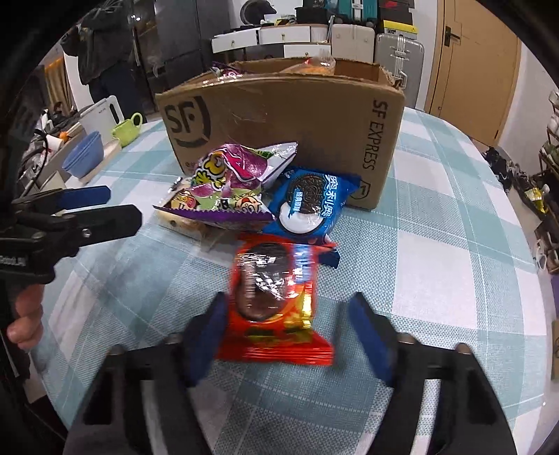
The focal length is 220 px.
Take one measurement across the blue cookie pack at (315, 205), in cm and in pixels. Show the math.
Real size ~ 4.9 cm
Opposite edges: (271, 193), (339, 213)
Size in the image = sqrt((339 - 271)**2 + (213 - 193)**2) = 71 px
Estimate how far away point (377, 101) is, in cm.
9.7
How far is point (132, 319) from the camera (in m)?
0.12
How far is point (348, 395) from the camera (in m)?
0.09
